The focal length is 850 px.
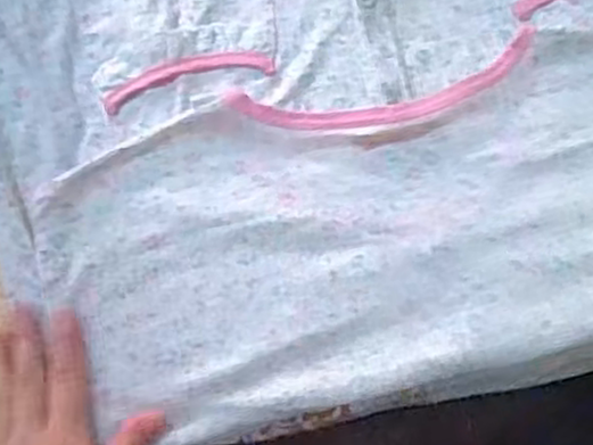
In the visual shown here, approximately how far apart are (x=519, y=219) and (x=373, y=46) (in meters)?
0.15

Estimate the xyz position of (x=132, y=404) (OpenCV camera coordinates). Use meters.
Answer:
(-0.095, 0.108, 0.534)

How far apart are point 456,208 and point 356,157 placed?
70 mm

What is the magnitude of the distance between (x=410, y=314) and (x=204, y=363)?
0.13 meters

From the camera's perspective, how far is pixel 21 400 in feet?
1.74

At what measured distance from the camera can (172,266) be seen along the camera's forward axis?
53.8 centimetres

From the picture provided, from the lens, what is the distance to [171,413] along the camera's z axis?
531 millimetres

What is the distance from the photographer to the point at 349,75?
1.796ft

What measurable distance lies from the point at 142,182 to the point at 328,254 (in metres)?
0.12

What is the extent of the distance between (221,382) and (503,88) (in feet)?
0.83

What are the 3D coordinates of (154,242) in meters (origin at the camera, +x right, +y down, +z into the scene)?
(-0.085, 0.012, 0.539)

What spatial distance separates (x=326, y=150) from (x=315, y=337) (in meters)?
0.11

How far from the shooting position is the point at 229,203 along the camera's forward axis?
53.8 centimetres

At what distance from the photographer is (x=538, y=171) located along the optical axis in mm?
516

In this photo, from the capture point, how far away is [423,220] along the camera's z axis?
1.695 ft

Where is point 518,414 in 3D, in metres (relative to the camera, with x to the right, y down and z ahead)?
(0.218, 0.186, 0.821)

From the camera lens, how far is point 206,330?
0.53 metres

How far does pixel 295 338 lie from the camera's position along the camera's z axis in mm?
523
